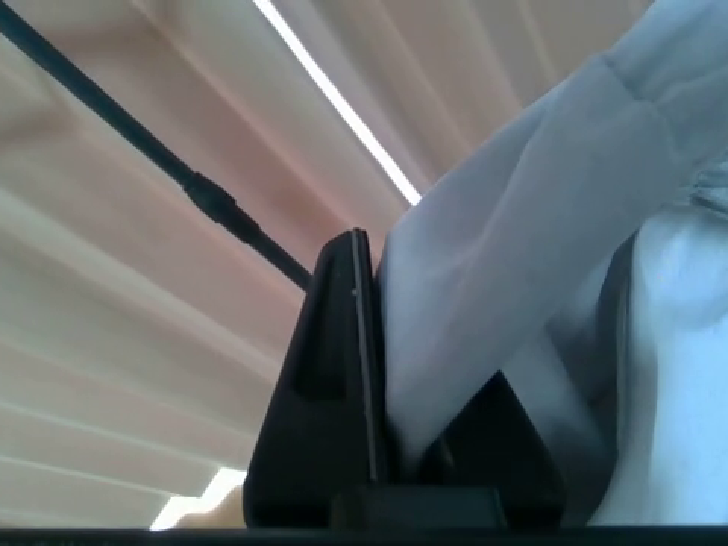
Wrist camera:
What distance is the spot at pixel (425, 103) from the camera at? It's 26.3 inches away.
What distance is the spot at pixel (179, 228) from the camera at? It's 27.1 inches away.
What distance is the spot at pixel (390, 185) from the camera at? It's 29.8 inches away.
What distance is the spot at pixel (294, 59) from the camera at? It's 22.5 inches away.
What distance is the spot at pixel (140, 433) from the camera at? It's 38.3 inches away.
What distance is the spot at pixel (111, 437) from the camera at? It's 37.3 inches away.
